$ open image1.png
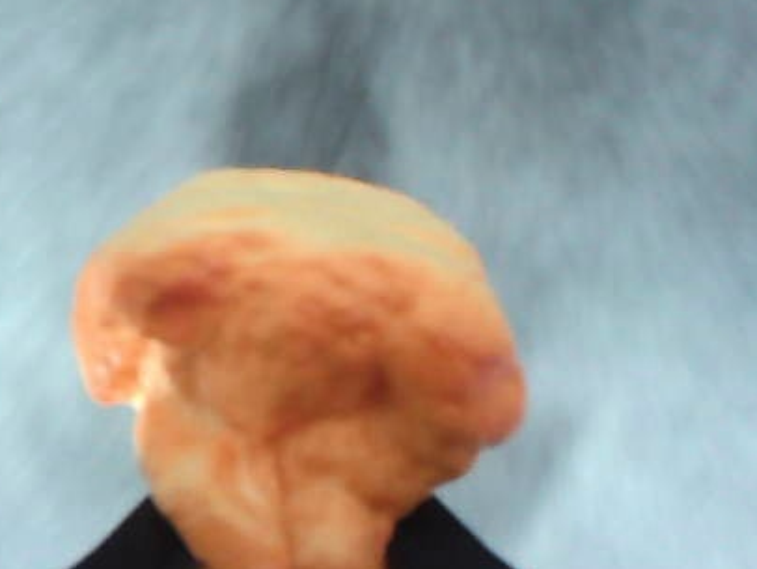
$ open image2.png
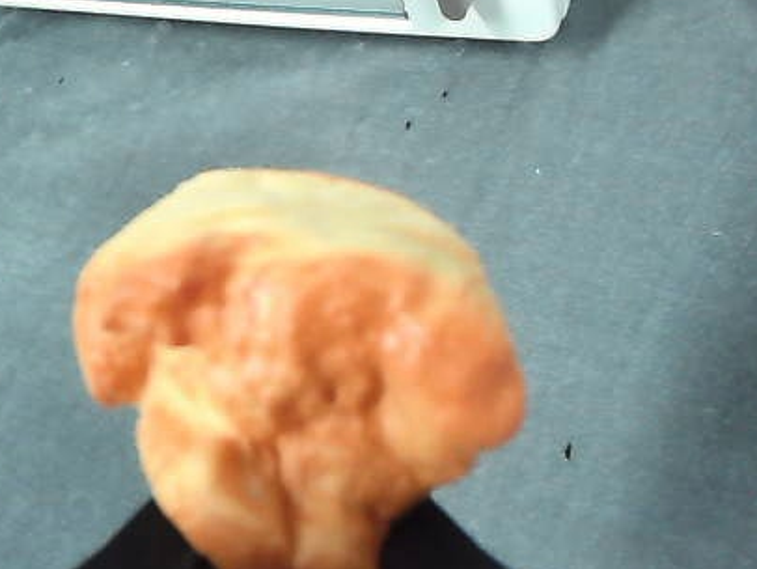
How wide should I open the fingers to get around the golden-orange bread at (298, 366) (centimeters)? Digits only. 4.5
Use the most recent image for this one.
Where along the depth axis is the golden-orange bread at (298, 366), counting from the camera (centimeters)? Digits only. 8.1
